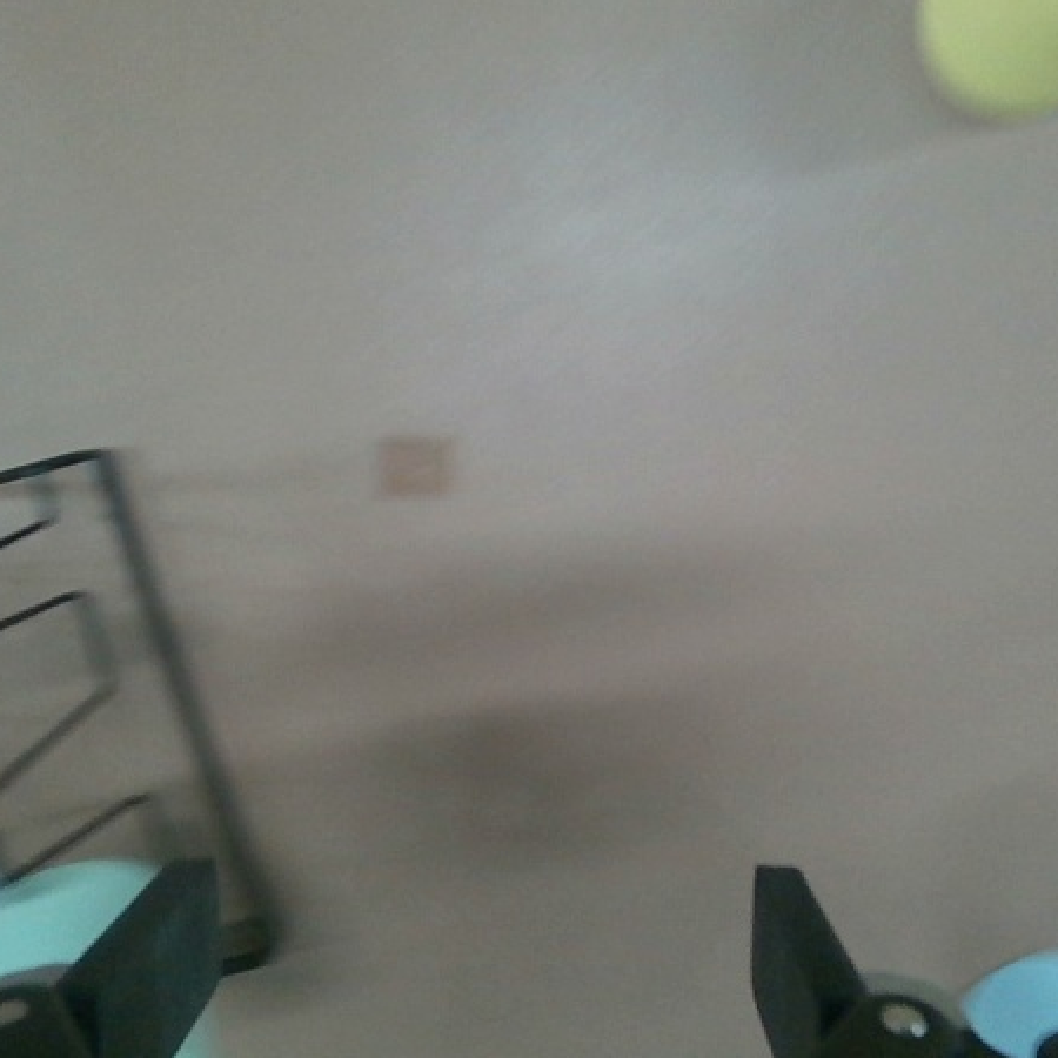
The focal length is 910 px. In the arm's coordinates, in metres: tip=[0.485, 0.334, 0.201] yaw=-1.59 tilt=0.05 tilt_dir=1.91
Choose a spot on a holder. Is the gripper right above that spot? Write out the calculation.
Holder: pixel (149, 668)
Going straight down, the gripper lands at: (544, 634)
Offset right in the picture ≈ -0.164 m
Offset up in the picture ≈ -0.014 m
Picture right, in the arm's axes = (cos(yaw), sin(yaw)) = (cos(-1.59), sin(-1.59)) = (-0.019, -1.000)
Picture up, in the arm's axes = (-sin(yaw), cos(yaw)) = (1.000, -0.019)
Move = offset right × picture right + offset up × picture up = -0.164 × (-0.019, -1.000) + (-0.014) × (1.000, -0.019) = (-0.011, 0.164) m
Goal = tip + move = (0.485, 0.334) + (-0.011, 0.164) = (0.474, 0.498) m
Distance to move = √((-0.011)² + 0.164²) = 0.164 m
Lined up (within 0.02 m)? 0.164 ≥ 0.02, so no
